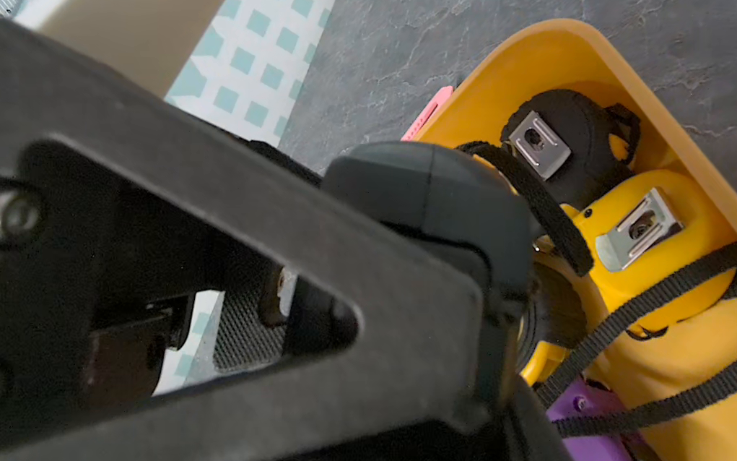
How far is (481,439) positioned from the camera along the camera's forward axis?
3.18 inches

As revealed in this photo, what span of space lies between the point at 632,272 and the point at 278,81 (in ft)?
2.114

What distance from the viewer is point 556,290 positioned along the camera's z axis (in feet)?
0.749

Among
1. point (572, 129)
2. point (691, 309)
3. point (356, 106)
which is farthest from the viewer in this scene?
point (356, 106)

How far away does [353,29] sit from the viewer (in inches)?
23.97

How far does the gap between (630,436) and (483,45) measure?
26.9 cm

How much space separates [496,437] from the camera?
3.20 inches

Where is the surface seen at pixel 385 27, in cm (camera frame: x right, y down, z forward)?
(2.0, -21.9, 53.0)

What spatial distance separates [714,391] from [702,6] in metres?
0.171

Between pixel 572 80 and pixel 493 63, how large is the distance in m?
0.042

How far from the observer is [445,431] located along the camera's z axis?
0.079 m

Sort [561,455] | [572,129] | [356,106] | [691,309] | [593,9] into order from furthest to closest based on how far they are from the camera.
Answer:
[356,106]
[593,9]
[572,129]
[691,309]
[561,455]

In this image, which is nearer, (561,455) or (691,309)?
(561,455)

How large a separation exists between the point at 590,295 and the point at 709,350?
5.0 centimetres

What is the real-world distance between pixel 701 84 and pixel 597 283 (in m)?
0.102

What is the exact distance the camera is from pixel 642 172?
0.226m

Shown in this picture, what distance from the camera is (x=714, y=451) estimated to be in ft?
0.604

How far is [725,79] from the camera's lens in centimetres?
20.8

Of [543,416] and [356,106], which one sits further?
[356,106]

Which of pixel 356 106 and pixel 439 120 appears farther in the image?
pixel 356 106

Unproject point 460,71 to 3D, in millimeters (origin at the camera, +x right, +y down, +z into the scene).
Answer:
(76, -122, 381)

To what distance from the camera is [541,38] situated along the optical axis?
0.228 metres

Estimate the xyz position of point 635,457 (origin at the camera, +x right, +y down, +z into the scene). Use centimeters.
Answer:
(9.5, 7.3, 18.5)
